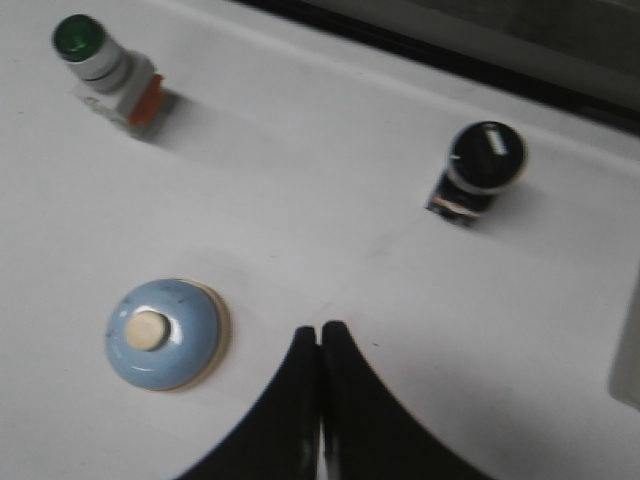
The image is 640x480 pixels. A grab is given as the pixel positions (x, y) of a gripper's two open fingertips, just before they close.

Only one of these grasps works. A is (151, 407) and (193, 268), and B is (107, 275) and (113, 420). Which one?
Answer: A

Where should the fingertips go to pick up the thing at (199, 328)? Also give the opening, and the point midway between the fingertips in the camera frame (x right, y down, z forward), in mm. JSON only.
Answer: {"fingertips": [[156, 410], [183, 264]], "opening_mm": 79, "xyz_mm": [-80, 59, 272]}

